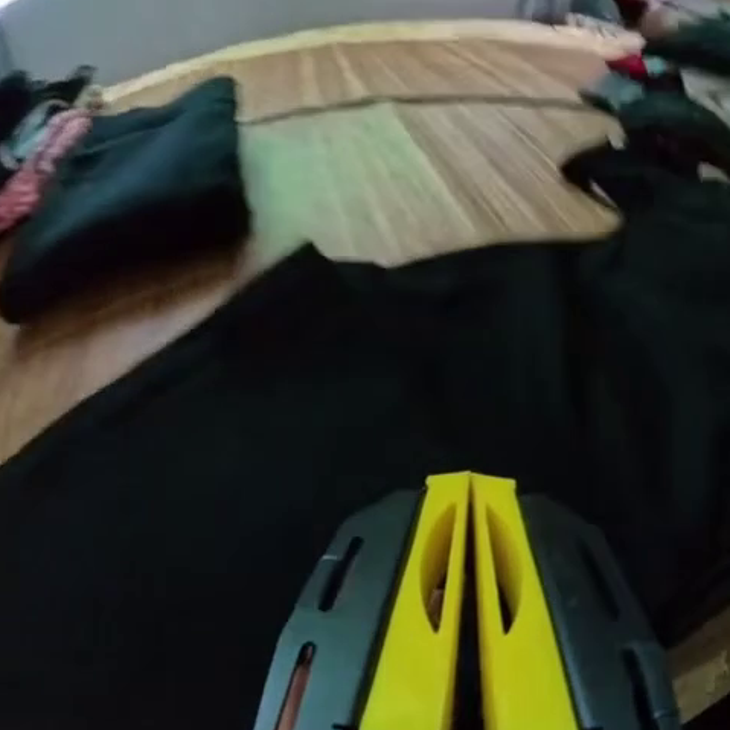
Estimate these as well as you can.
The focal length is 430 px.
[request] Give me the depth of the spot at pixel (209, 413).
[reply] I'd say 0.324 metres.
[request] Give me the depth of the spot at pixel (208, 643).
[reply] I'd say 0.223 metres.
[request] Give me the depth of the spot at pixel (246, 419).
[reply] I'd say 0.316 metres.
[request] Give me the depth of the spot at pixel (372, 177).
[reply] I'd say 0.604 metres.
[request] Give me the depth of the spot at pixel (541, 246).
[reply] I'd say 0.443 metres.
